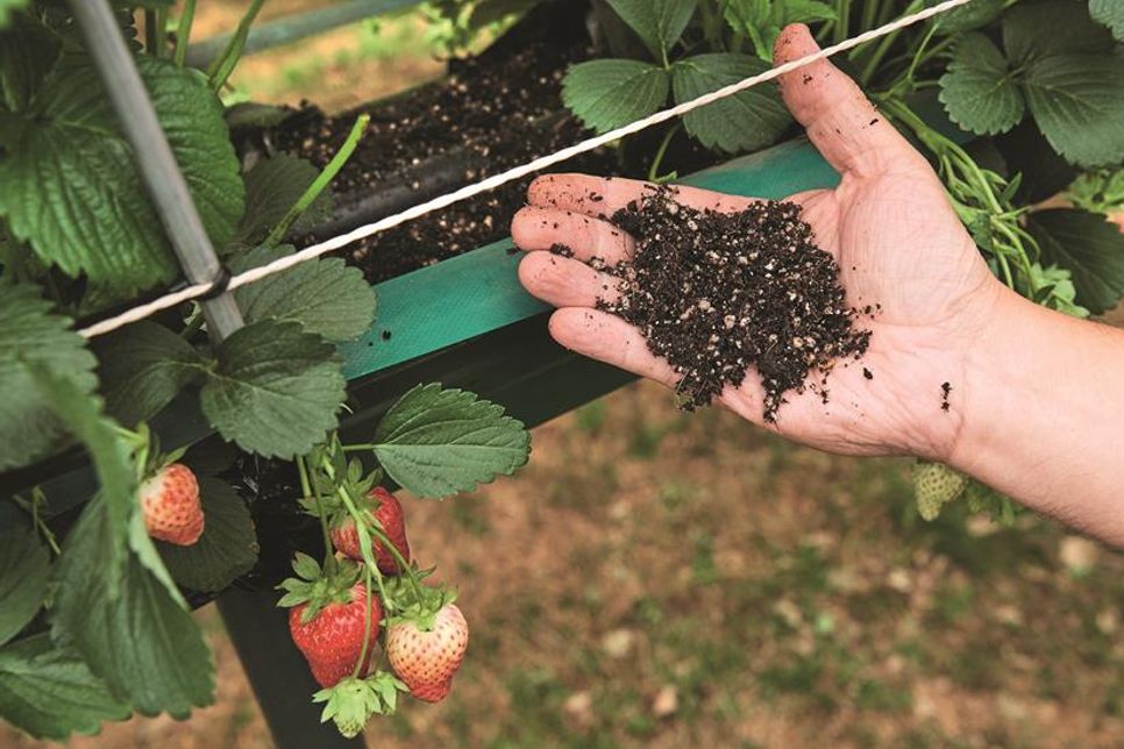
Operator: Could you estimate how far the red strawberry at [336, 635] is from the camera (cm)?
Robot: 60.0 centimeters.
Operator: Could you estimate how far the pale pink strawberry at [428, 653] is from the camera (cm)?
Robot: 60.6 centimeters.
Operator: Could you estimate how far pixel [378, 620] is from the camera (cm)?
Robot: 61.4 centimeters.
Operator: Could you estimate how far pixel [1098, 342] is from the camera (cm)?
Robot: 71.5 centimeters.
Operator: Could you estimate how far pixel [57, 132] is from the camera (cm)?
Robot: 53.0 centimeters.
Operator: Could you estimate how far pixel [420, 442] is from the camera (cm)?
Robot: 61.2 centimeters.
